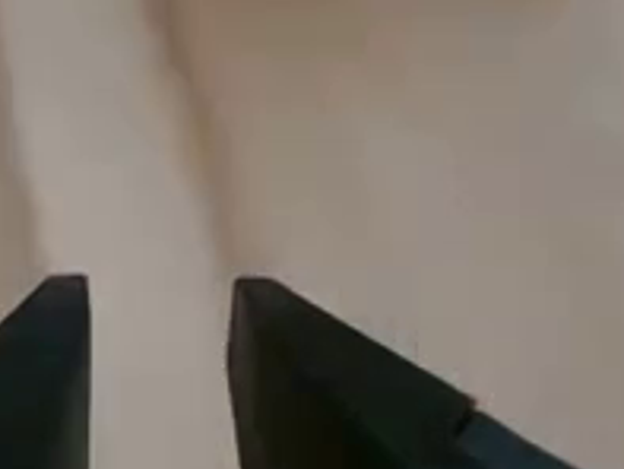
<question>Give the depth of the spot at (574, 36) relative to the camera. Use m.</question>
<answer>0.280 meters</answer>
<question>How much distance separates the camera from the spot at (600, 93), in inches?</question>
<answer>10.7 inches</answer>
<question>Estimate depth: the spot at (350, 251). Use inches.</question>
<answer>8.9 inches</answer>
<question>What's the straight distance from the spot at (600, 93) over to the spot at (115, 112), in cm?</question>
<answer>12.1 centimeters</answer>
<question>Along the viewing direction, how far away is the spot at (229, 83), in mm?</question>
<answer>241 millimeters</answer>
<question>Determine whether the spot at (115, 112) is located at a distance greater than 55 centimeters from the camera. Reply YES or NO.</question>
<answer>NO</answer>
